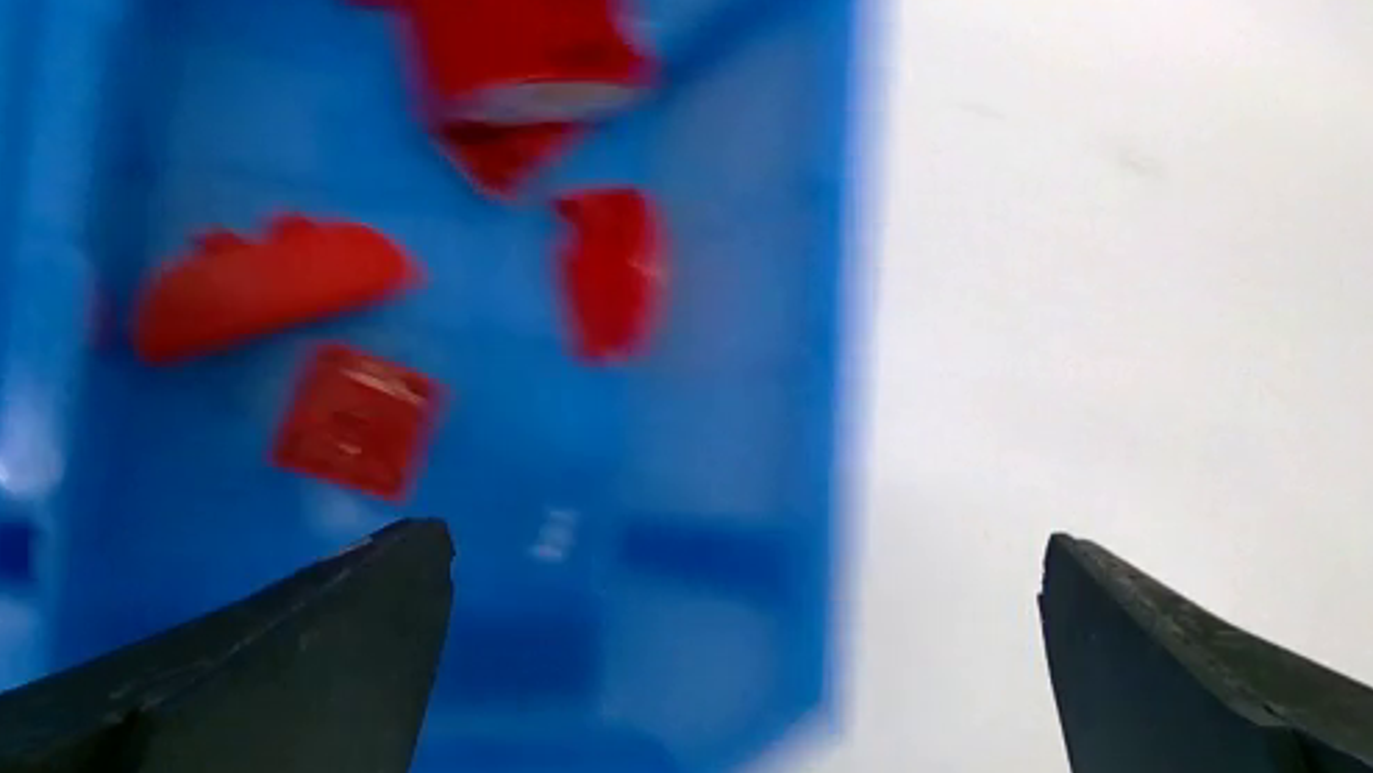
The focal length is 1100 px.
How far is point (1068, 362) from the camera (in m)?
0.410
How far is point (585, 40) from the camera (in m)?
0.291
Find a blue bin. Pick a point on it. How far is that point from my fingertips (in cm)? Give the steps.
Where the fingertips would meet: at (739, 555), depth: about 14.9 cm
Blue bin: at (646, 507), depth: about 29.8 cm
Ahead = object depth - fingertip depth = 29.8 - 14.9 = 14.9 cm
Right of the fingertips: about -3.1 cm
Down from the fingertips: about 0.4 cm
Distance = sqrt(ahead^2 + right^2 + down^2) = sqrt(14.9^2 + (-3.1)^2 + 0.4^2) = 15.2 cm
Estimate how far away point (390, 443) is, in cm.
28.3
